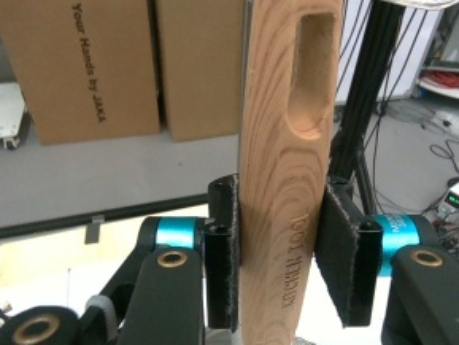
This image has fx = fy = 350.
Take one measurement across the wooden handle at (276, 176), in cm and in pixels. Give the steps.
Actual size ≈ 2.3 cm
Endpoints: (241, 173), (325, 181)
Apparent size = √((325 − 241)² + (181 − 173)²) = 84 px
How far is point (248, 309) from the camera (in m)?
0.127
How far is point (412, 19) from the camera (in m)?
1.964
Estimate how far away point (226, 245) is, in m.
0.081
